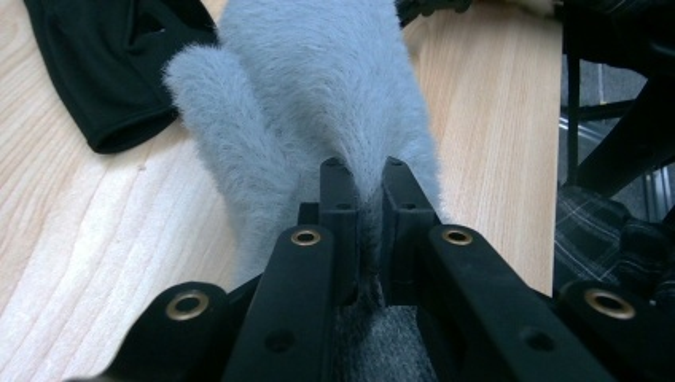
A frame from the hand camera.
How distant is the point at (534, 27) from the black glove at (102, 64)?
Around 33.9 cm
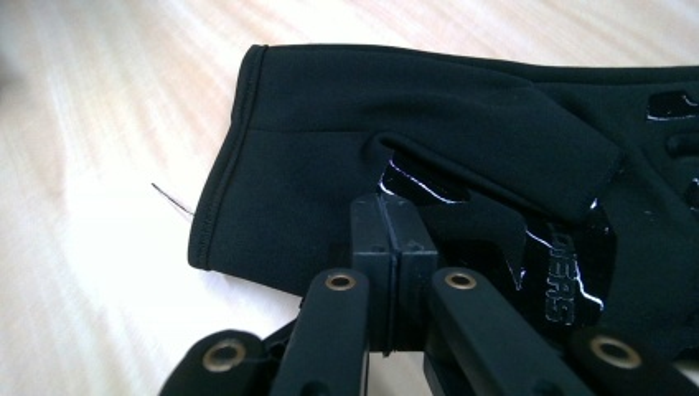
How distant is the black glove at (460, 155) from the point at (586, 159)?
Around 3.8 cm
